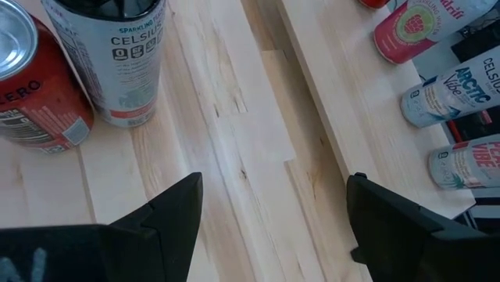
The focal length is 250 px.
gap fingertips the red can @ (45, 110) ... 14.9 cm
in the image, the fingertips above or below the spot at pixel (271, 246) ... above
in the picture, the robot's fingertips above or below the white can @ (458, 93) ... below
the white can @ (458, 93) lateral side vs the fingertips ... right
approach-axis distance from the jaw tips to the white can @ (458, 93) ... 17.7 cm
